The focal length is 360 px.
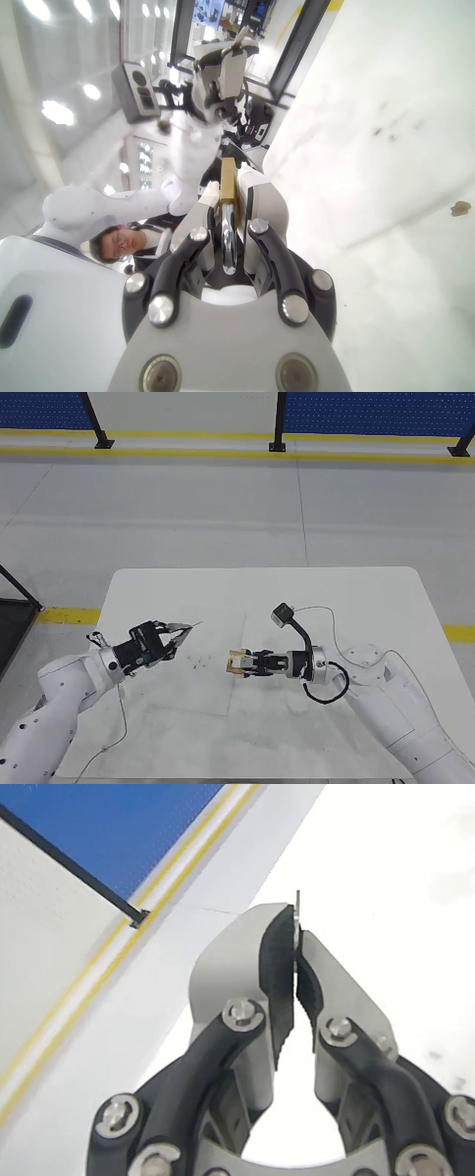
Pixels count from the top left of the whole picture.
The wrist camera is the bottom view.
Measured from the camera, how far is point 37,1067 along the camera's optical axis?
6.660 feet

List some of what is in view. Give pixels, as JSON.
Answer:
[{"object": "key", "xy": [297, 909]}]

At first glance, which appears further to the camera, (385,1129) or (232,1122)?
(232,1122)

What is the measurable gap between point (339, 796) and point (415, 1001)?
38.5 cm

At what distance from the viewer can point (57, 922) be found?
2.006 meters

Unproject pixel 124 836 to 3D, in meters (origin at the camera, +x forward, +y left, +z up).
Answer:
(2.057, 0.639, 0.806)

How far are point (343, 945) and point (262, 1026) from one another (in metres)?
0.299

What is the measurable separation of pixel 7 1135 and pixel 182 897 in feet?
4.671

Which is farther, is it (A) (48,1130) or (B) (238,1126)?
(A) (48,1130)

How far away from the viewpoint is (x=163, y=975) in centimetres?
179.4

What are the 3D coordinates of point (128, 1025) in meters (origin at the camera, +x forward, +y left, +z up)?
(1.760, 0.488, -0.200)

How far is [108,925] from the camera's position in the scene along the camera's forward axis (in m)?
2.167

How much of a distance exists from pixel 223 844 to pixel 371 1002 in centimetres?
218.7

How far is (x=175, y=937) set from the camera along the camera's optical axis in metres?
1.905

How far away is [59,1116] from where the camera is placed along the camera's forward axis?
1723 millimetres

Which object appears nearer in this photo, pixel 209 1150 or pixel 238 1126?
pixel 209 1150

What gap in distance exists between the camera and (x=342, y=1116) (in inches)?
3.64

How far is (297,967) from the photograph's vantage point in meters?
0.113
